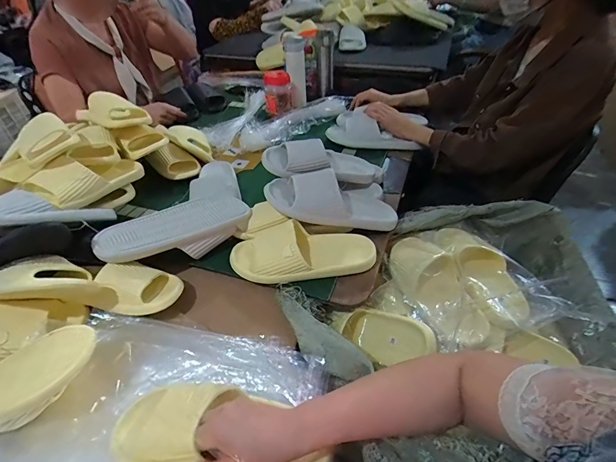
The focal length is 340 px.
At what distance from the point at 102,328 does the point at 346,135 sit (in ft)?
2.506

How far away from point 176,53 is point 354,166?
2.819 ft

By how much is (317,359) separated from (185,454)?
21.3 centimetres

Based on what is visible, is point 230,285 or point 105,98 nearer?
point 230,285

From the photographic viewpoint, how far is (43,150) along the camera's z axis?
64.0 centimetres

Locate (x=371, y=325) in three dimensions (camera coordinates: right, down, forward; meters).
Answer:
(0.113, 0.168, 0.603)

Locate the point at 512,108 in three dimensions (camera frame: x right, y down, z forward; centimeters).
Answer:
(47.4, -28.4, 78.7)

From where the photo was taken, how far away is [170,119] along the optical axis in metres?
1.129

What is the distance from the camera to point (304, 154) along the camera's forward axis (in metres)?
0.713

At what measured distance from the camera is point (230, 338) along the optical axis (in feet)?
1.734

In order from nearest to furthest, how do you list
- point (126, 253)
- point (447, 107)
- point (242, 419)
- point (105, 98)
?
point (242, 419)
point (126, 253)
point (105, 98)
point (447, 107)

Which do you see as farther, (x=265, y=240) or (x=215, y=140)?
(x=215, y=140)

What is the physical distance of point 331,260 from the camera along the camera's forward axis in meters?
0.629

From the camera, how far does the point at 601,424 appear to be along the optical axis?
240mm

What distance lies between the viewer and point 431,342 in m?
0.526

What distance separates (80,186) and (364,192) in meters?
0.565

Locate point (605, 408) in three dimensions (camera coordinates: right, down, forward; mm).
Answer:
(215, 128, 244)

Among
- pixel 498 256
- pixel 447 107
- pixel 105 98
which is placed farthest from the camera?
pixel 447 107

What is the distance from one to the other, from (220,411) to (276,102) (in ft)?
3.269

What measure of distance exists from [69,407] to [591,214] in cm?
197.6

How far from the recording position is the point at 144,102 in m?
1.299

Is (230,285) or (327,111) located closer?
(230,285)

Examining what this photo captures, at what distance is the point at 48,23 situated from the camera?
3.365ft
